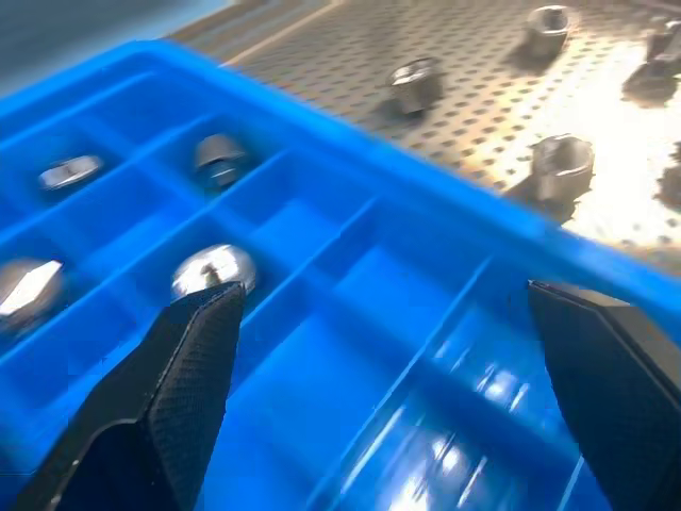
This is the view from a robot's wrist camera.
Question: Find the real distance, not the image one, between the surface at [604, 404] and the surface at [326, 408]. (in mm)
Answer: 111 millimeters

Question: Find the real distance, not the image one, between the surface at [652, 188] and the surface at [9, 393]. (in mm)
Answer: 343 millimeters

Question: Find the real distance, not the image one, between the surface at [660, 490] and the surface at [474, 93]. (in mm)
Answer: 310 millimeters

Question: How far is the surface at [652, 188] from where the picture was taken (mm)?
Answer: 253 millimeters

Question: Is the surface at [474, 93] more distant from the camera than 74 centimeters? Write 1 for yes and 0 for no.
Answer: 0

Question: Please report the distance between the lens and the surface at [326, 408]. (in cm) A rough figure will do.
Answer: 16 centimeters

